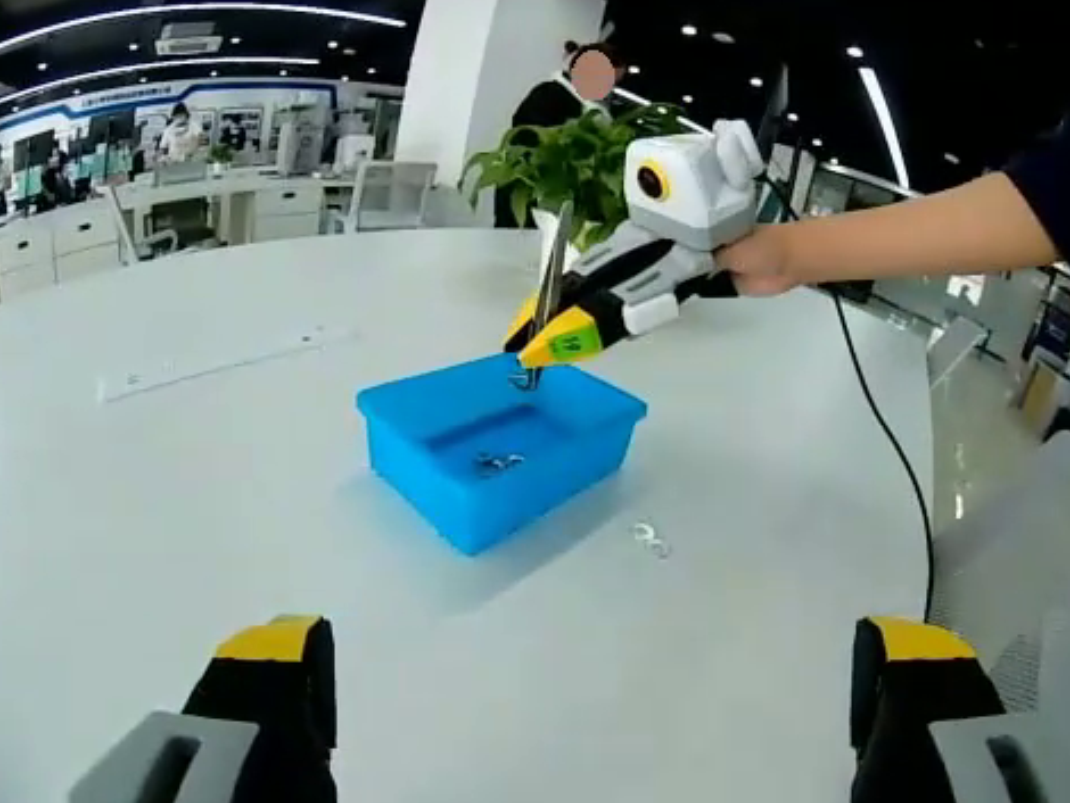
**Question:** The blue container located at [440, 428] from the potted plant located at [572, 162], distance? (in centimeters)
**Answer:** 46.8 cm.

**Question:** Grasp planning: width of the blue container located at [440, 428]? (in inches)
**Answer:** 7.0 in.

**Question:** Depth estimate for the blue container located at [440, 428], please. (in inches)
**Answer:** 13.5 in.

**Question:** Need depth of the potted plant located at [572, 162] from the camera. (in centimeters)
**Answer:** 62.3 cm.

